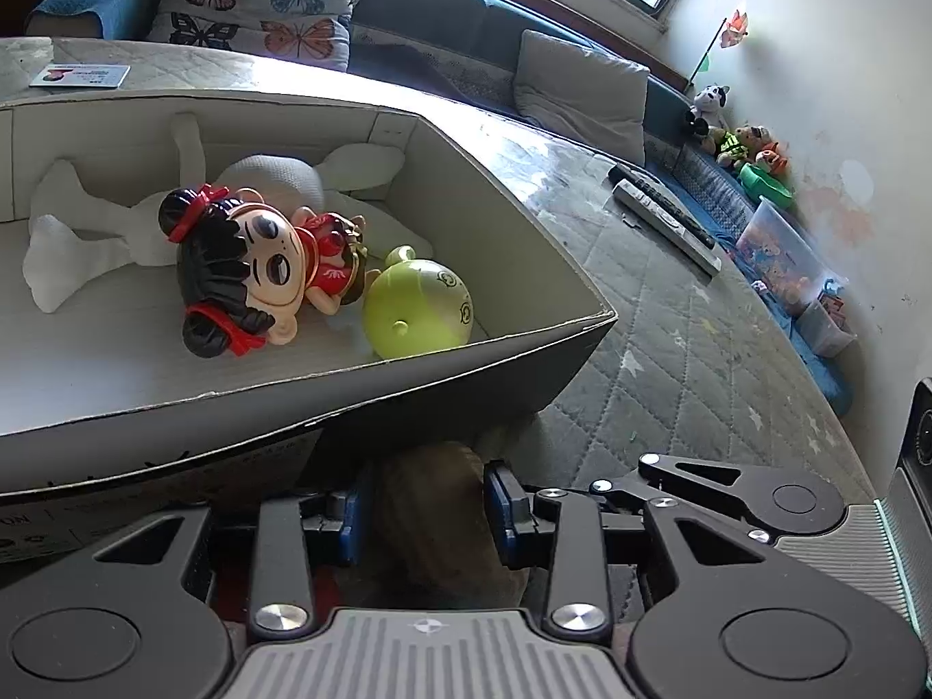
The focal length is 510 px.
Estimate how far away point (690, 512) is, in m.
0.091
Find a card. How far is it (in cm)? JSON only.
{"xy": [81, 76], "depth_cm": 31.2}
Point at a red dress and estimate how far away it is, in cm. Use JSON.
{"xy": [332, 254], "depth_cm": 21.2}
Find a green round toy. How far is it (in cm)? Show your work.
Pixel: (417, 309)
Opposite edges: (363, 310), (467, 290)
Size in the image = sqrt((467 - 363)^2 + (310 - 290)^2) = 106 px
True size ≈ 4.5 cm
Depth = focal length * true size / size in the image = 510 * 4.5 / 106 = 21.7 cm
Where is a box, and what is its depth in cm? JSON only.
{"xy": [263, 416], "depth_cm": 11.7}
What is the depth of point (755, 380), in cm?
40.6
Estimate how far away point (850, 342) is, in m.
1.482
